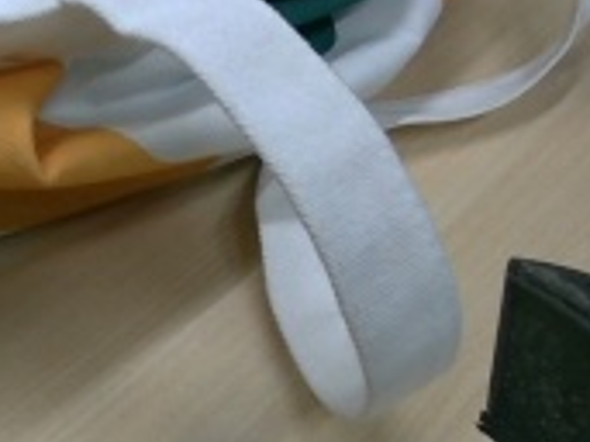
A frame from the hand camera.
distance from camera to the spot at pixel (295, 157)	12.5 cm.
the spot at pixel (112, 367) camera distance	18.2 cm.
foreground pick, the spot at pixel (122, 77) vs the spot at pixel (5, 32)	The spot at pixel (5, 32).
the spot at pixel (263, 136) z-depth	12.4 cm.
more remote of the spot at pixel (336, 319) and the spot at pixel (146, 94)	The spot at pixel (336, 319).
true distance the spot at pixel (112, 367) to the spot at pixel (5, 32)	8.7 cm.
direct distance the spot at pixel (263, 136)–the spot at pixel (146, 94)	5.9 cm.
